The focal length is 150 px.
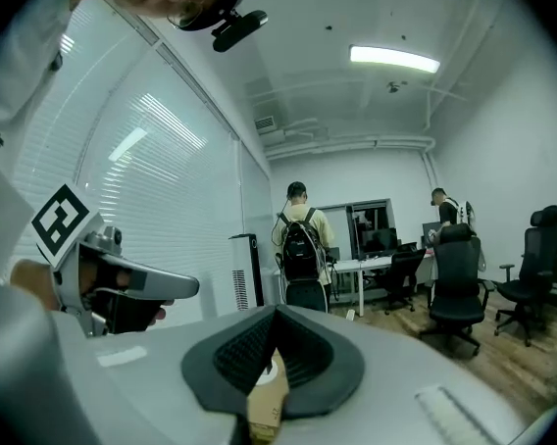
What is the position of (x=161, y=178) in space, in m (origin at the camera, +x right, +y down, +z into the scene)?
(-0.575, -0.224, 0.606)

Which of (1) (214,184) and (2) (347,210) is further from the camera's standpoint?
(2) (347,210)

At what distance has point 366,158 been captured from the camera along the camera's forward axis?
2.591 meters

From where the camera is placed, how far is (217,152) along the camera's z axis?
3.716ft

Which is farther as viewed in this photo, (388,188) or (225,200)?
(388,188)

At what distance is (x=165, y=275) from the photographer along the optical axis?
116 mm

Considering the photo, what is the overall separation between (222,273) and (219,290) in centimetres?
11.9

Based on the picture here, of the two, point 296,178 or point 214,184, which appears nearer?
point 214,184

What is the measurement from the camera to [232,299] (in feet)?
3.339

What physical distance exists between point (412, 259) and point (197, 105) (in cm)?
271.8

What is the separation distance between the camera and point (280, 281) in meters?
2.118

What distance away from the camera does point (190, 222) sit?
0.765 meters

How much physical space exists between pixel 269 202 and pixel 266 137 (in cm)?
119.5

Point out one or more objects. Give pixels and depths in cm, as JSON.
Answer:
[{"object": "backpack", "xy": [302, 244], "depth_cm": 107.9}]

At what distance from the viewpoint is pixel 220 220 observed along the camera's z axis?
105.7cm

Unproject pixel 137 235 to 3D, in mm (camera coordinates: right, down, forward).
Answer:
(-553, 43, 447)

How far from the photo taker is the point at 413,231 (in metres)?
2.226

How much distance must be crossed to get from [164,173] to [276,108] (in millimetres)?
2524
